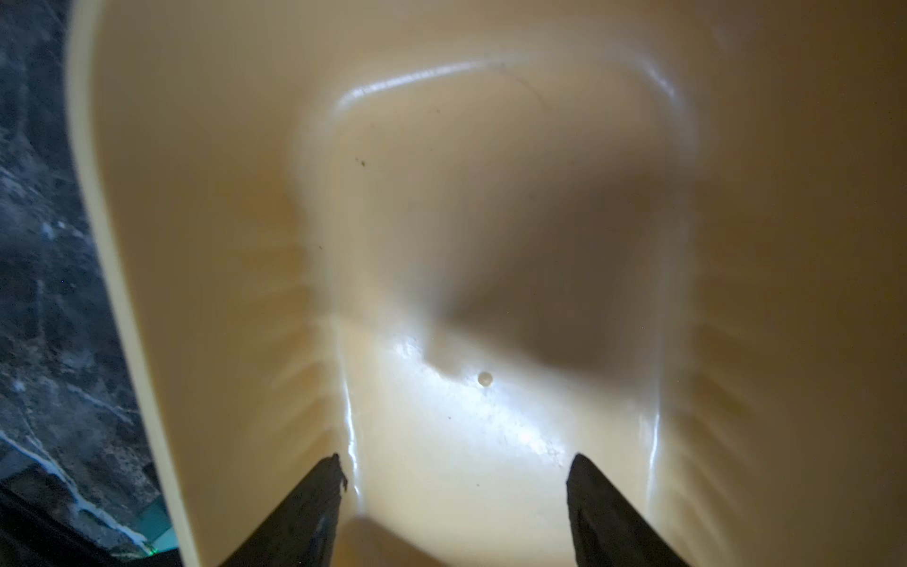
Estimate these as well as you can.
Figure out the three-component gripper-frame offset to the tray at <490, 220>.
right 1.4 centimetres, up 5.5 centimetres, forward 5.4 centimetres
